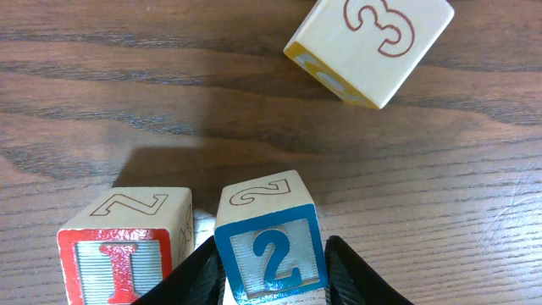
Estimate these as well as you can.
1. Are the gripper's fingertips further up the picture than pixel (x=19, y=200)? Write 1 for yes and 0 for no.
0
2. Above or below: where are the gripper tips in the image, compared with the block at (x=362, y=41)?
below
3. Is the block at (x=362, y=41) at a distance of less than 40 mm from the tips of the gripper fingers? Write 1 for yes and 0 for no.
0
